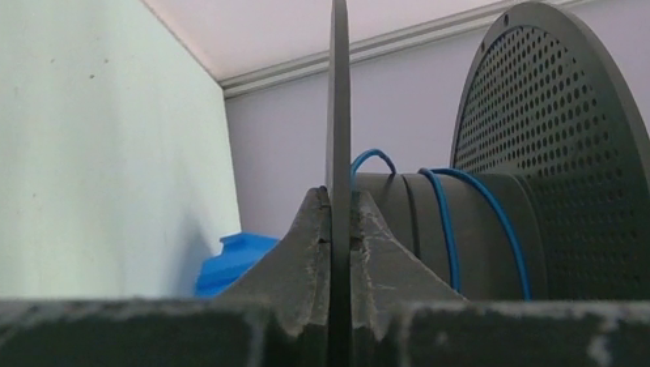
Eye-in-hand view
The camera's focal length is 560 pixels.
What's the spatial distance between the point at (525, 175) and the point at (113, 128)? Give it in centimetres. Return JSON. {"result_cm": 48.6}
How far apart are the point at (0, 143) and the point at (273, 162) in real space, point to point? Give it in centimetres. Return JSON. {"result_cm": 57.2}
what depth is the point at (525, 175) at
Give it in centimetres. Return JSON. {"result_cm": 17.5}
